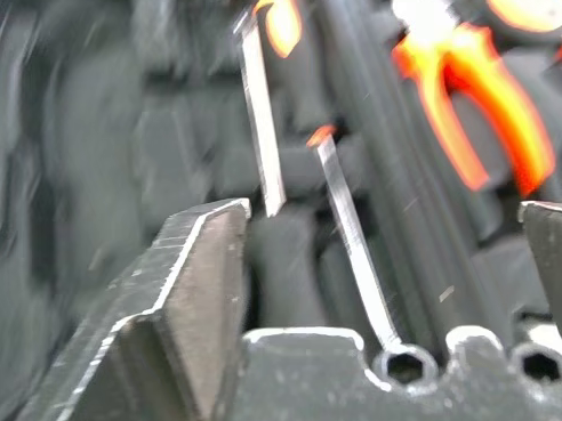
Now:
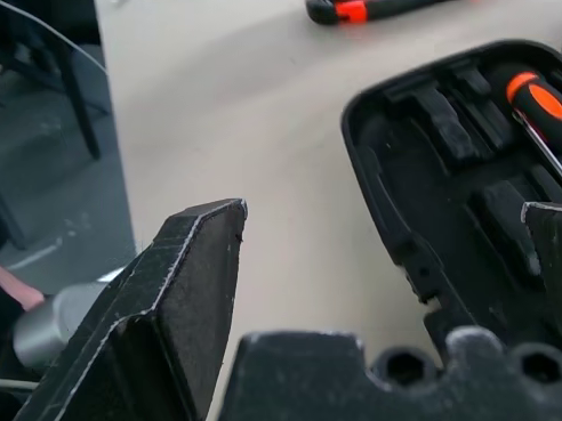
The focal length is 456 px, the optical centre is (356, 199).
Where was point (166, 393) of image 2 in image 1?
on the gripper
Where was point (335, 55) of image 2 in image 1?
out of view
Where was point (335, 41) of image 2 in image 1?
out of view
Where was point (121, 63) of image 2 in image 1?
out of view
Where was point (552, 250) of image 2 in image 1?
on the gripper
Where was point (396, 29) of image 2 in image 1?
out of view
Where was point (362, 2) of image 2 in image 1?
out of view
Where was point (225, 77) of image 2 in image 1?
out of view
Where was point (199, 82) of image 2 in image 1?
out of view
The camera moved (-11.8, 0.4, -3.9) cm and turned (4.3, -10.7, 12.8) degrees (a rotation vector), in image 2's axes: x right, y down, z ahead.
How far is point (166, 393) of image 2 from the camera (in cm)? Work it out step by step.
In image 1: it moves with the camera, so can't triangulate
Estimated depth ~ 6.3 cm
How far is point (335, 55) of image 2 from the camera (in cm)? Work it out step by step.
In image 1: out of view, so can't triangulate
Estimated depth ~ 33.8 cm
